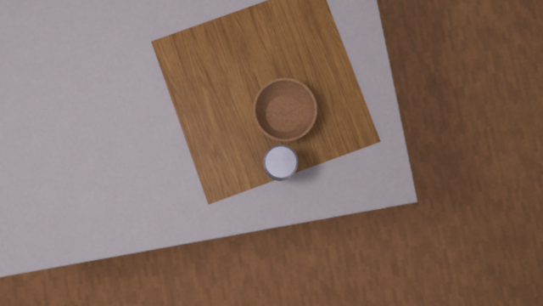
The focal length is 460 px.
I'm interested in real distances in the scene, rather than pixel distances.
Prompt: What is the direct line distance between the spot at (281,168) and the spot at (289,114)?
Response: 16.7 centimetres

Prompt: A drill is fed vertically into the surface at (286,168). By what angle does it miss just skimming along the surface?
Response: 90°

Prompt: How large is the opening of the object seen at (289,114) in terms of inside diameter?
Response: 12.0 centimetres

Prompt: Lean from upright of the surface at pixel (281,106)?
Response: 90°

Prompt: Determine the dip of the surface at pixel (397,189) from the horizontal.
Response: 0°

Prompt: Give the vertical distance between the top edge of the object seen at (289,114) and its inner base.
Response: 5.0 centimetres

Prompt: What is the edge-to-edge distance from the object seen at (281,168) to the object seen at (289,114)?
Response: 1.3 centimetres

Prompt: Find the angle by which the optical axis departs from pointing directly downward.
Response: 5°

